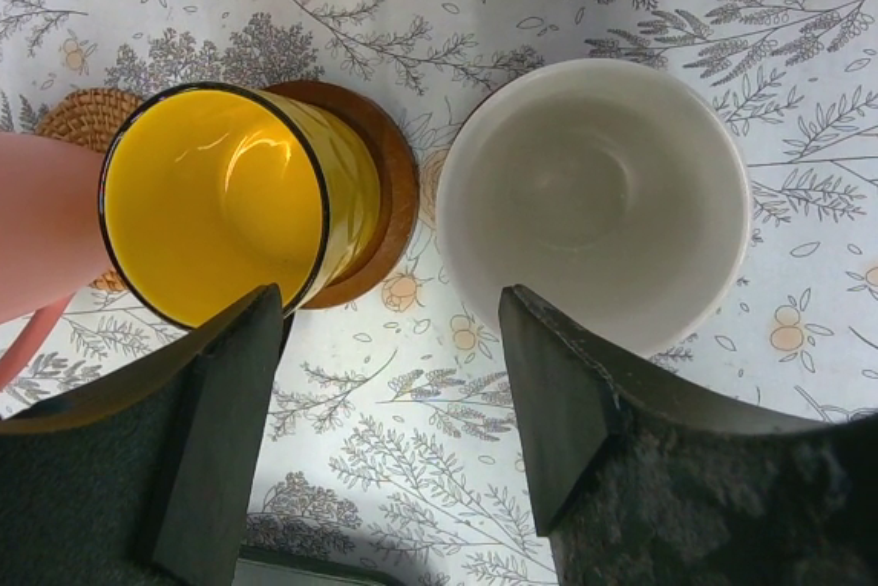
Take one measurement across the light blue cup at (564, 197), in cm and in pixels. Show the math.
Physical size ≈ 8.0 cm
Opposite edges: (439, 176), (749, 229)
Size in pixels = √((749 − 439)² + (229 − 176)²) = 314 px
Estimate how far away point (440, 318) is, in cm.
28.8
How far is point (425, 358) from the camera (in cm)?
29.2
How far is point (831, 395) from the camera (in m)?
0.253
